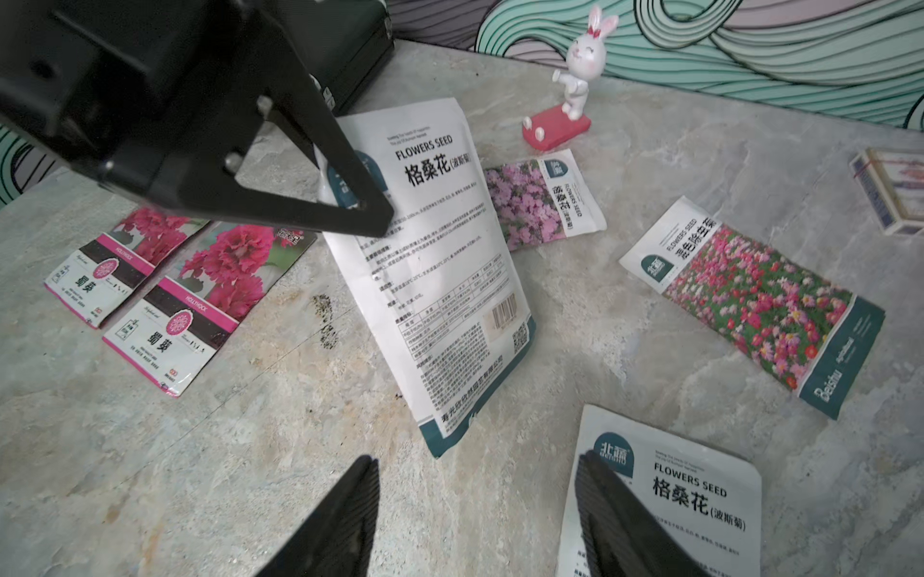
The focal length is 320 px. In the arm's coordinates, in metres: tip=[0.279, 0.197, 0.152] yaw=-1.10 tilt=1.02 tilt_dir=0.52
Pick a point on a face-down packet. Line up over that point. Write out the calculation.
Face-down packet: at (701, 498)
Spot straight below the gripper: (486, 487)
Gap right in the image ≈ 0.140 m
Gap up in the image ≈ -0.005 m
Image right, in the arm's axes = (cos(yaw), sin(yaw)) = (cos(-1.10), sin(-1.10)) = (0.454, -0.891)
Image up, in the arm's axes = (-sin(yaw), cos(yaw)) = (0.891, 0.454)
Move = gap right · image right + gap up · image up = 0.140 · (0.454, -0.891) + (-0.005) · (0.891, 0.454) = (0.059, -0.127) m
Goal = tip + move = (0.279, 0.197) + (0.059, -0.127) = (0.338, 0.070) m
Distance to move = √(0.059² + (-0.127)²) = 0.140 m
Lined up before moving (within 0.02 m)? 0.140 ≥ 0.02, so no
